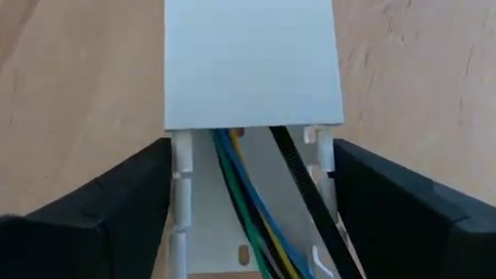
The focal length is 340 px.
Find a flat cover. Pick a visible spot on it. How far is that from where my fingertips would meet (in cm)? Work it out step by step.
Where the fingertips would meet: at (246, 160), depth: about 11.0 cm
Flat cover: at (249, 13), depth: about 10.0 cm
Ahead = object depth - fingertip depth = 10.0 - 11.0 = -1.0 cm
Right of the fingertips: about 0.0 cm
Down from the fingertips: about -4.5 cm
Distance = sqrt(ahead^2 + right^2 + down^2) = sqrt((-1.0)^2 + 0.0^2 + (-4.5)^2) = 4.6 cm
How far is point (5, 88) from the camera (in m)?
0.144
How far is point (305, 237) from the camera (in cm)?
12.8
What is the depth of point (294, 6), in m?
0.100
